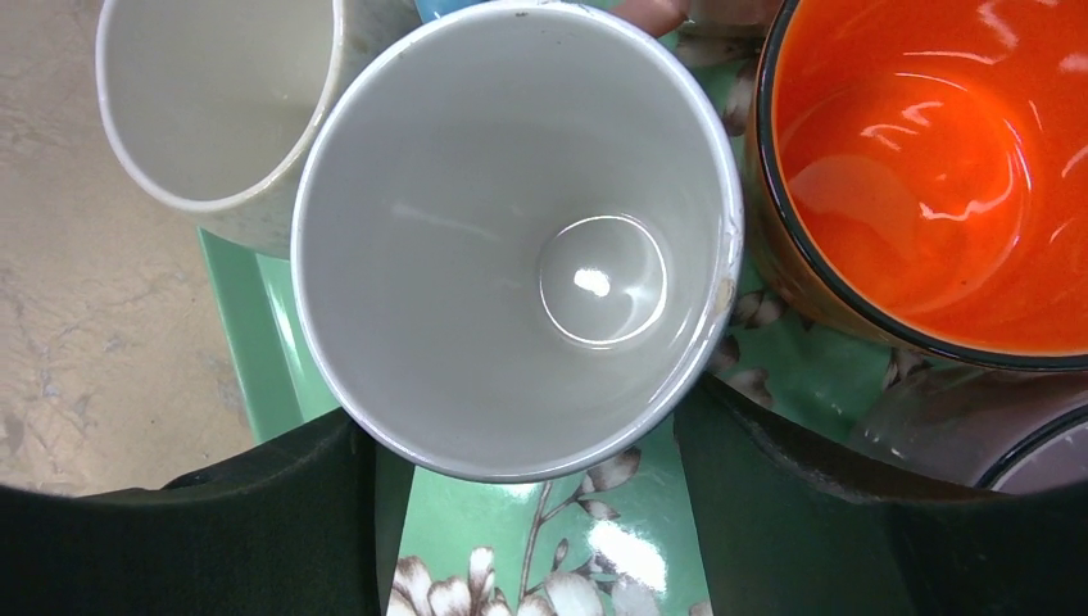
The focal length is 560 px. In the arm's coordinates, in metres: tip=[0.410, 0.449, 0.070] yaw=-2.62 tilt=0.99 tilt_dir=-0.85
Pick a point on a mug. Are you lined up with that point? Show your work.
Mug: pixel (518, 231)
Going straight down, the gripper lands at: (548, 373)
Gap right in the image ~ -0.007 m
Gap up in the image ~ 0.038 m
Image right, in the arm's axes = (cos(yaw), sin(yaw)) = (cos(-2.62), sin(-2.62)) = (-0.867, -0.498)
Image up, in the arm's axes = (-sin(yaw), cos(yaw)) = (0.498, -0.867)
Move = gap right * image right + gap up * image up = -0.007 * (-0.867, -0.498) + 0.038 * (0.498, -0.867) = (0.025, -0.029) m
Target = tip + move = (0.410, 0.449) + (0.025, -0.029) = (0.435, 0.420) m
Length of the move = sqrt(0.025**2 + (-0.029)**2) = 0.038 m
Lined up (within 0.02 m)? 0.038 >= 0.02, so no
